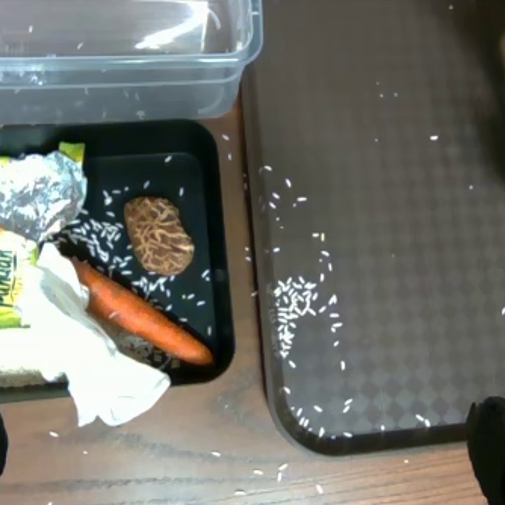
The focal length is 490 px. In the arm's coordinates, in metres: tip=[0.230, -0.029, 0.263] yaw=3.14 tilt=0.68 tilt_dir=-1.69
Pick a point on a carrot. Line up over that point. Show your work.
Carrot: at (118, 306)
Going straight down, the gripper lands at: (200, 377)
Offset right in the image: about -0.058 m
Offset up in the image: about 0.048 m
Image right, in the arm's axes = (cos(yaw), sin(yaw)) = (cos(3.14), sin(3.14)) = (-1.000, 0.002)
Image up, in the arm's axes = (-sin(yaw), cos(yaw)) = (-0.002, -1.000)
Move = offset right * image right + offset up * image up = -0.058 * (-1.000, 0.002) + 0.048 * (-0.002, -1.000) = (0.058, -0.048) m
New position = tip + move = (0.230, -0.029) + (0.058, -0.048) = (0.288, -0.077) m
Distance to move = sqrt(0.058^2 + (-0.048)^2) = 0.075 m
Lined up to begin with (within 0.02 m)? 0.075 >= 0.02, so no
